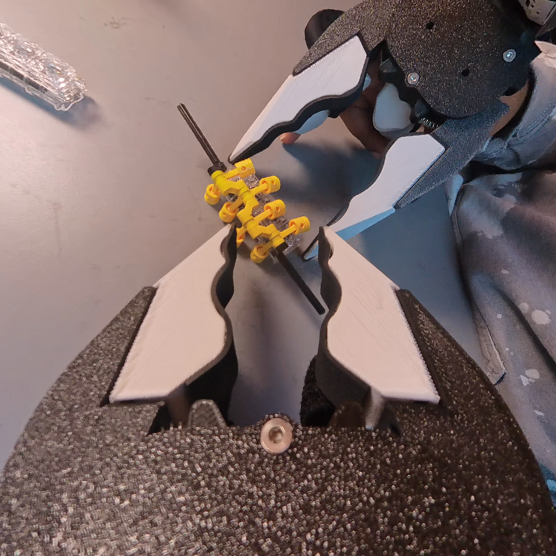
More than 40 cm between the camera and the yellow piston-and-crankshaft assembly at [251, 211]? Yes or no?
No.
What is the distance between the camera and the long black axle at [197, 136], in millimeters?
~173 mm.
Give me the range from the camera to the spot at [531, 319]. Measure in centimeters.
~19.4 cm.
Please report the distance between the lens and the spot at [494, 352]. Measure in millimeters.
~219 mm.
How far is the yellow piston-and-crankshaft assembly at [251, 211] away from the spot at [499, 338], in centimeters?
~21.2 cm.
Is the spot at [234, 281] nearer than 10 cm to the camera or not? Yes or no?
No.
